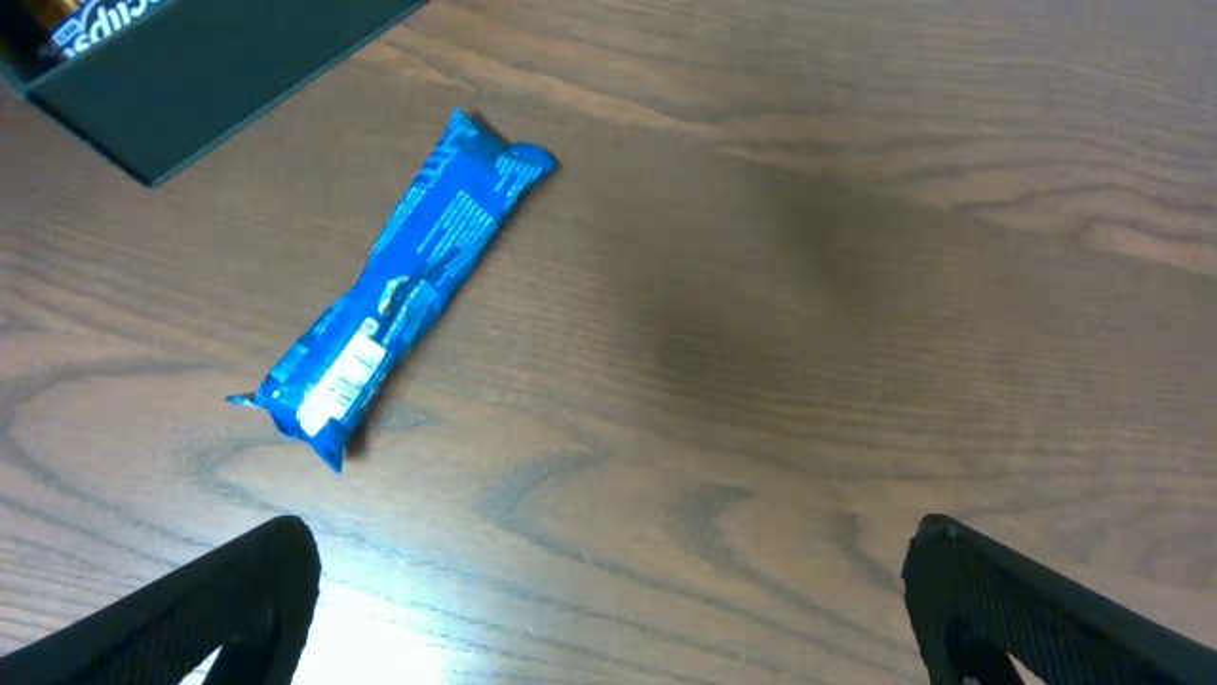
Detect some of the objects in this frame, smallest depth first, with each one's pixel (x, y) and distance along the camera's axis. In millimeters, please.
1. blue snack bar: [320, 391], 267 mm
2. dark green box: [172, 86], 281 mm

